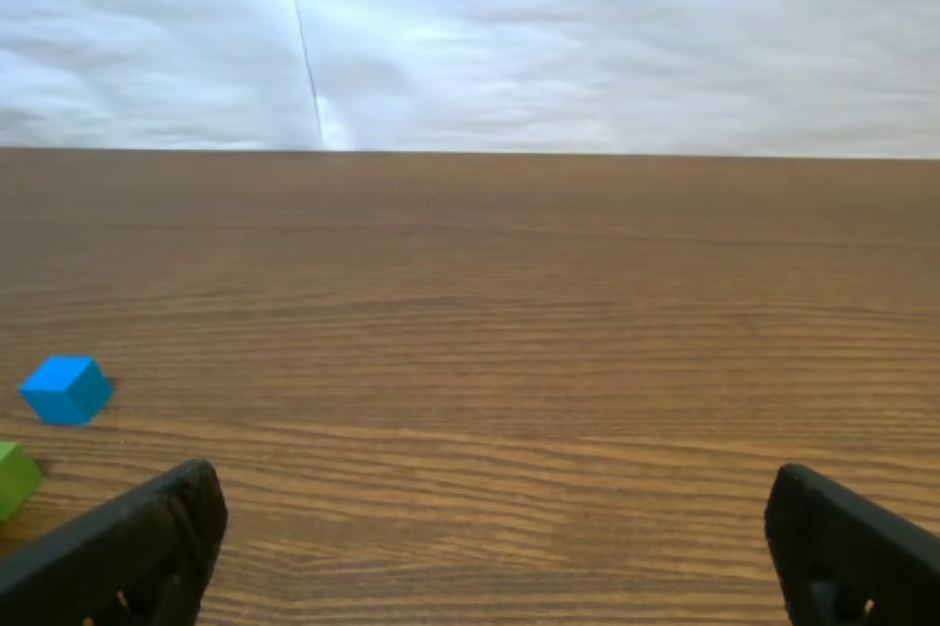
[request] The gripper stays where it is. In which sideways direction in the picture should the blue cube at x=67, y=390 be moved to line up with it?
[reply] right
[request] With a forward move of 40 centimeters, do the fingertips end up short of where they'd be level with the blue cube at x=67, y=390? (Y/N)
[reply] N.
